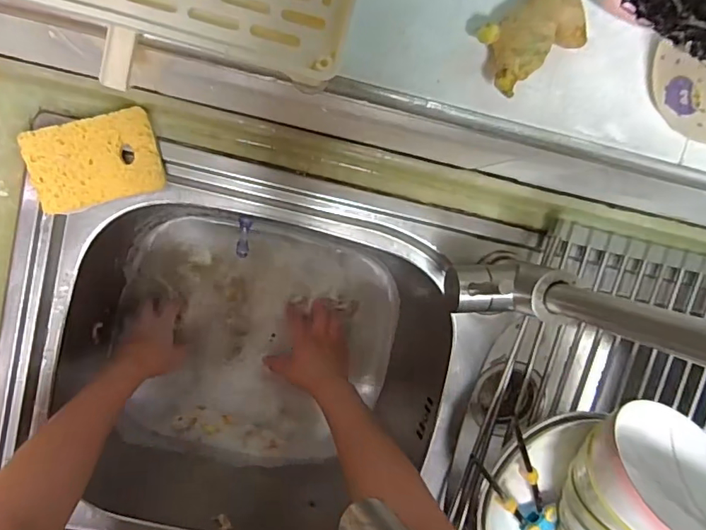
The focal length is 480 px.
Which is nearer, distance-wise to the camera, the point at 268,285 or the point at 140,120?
the point at 140,120

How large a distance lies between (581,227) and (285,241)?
0.339 metres

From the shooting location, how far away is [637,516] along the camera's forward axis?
0.379 metres

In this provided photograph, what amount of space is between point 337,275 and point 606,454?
0.367 metres

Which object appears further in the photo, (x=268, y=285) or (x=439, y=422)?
(x=268, y=285)

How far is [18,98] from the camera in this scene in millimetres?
392

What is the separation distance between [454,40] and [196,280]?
17.92 inches

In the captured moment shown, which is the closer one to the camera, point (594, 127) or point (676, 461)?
point (594, 127)

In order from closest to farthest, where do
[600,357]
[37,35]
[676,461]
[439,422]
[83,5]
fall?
[83,5]
[37,35]
[676,461]
[439,422]
[600,357]

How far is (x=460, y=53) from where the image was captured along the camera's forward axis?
11.34 inches

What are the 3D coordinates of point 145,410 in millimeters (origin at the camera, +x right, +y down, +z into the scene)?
(-297, 208, 653)

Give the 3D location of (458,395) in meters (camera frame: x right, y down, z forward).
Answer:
(0.107, 0.137, 0.519)

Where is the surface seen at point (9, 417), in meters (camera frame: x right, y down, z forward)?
(-0.324, 0.144, 0.417)

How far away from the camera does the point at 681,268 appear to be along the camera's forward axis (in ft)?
1.720

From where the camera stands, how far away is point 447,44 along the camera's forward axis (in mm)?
285

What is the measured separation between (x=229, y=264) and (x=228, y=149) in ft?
0.749

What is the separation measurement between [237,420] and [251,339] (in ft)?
0.380

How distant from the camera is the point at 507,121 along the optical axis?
0.301m

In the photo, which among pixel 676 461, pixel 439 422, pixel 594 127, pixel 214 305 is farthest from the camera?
pixel 214 305

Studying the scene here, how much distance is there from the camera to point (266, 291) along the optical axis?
63.9 cm

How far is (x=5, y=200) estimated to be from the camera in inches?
15.55

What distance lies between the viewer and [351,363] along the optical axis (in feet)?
2.227

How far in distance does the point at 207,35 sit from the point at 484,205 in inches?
12.83
